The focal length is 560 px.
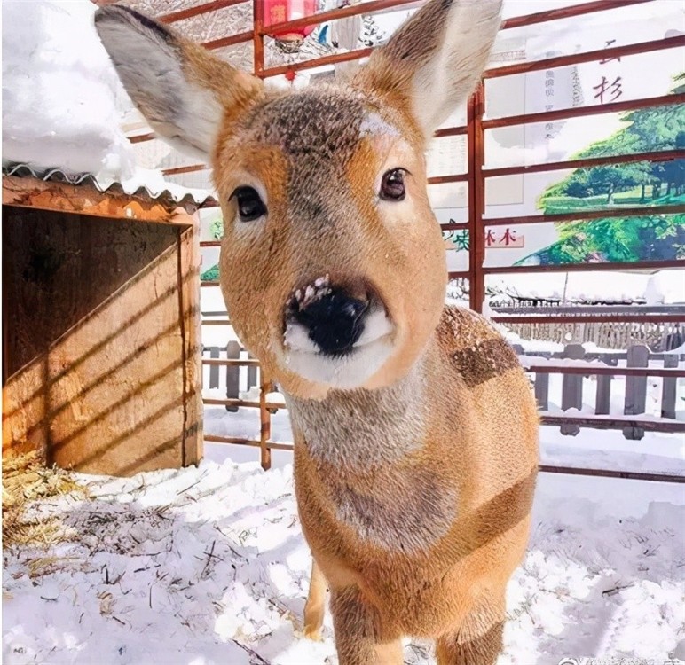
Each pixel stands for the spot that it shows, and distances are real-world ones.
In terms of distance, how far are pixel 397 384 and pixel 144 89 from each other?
0.93m

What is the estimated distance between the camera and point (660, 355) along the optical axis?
4.70 m

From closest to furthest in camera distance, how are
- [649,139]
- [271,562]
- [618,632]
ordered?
[618,632], [271,562], [649,139]

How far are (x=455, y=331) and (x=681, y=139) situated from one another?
2979 mm

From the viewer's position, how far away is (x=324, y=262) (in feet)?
3.20

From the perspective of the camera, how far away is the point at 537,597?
2705mm

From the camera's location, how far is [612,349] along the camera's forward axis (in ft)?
17.8

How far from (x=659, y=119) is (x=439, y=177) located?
164 cm

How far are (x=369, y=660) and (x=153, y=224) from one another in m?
3.84

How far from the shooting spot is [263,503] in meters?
3.87

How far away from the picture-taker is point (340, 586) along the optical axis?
55.4 inches

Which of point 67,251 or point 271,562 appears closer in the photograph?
point 271,562

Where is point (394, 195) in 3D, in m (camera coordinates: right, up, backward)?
(0.10, 0.27, -1.11)

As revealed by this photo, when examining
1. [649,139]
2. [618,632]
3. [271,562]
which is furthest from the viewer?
[649,139]

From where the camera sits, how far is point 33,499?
13.5 feet

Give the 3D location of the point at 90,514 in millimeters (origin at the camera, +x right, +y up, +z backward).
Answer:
(-1705, -1232, -3768)

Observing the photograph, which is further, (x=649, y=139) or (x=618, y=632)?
(x=649, y=139)

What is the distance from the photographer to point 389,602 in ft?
4.37

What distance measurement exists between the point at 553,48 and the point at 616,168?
1037 mm

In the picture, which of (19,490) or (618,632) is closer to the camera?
(618,632)

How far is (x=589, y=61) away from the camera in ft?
11.2

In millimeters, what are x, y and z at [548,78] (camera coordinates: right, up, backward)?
(1396, 1720, -3773)

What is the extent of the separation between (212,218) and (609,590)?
378 centimetres
